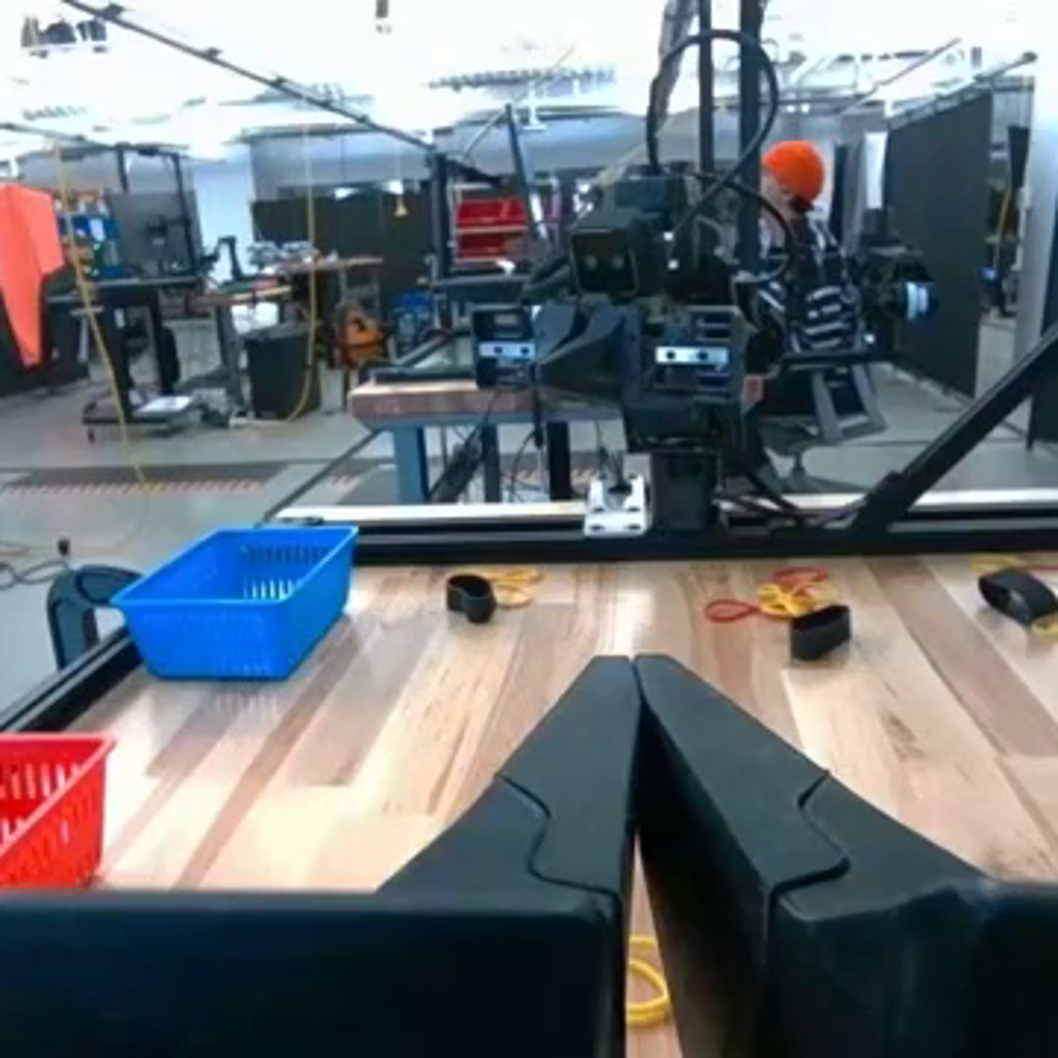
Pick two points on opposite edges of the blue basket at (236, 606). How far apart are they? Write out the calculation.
Real size ≈ 14.9 cm
Edges: (113, 602), (345, 602)
Apparent size = 345 − 113 = 232 px
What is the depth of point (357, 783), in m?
0.470
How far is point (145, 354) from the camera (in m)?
5.435
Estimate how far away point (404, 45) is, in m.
4.186
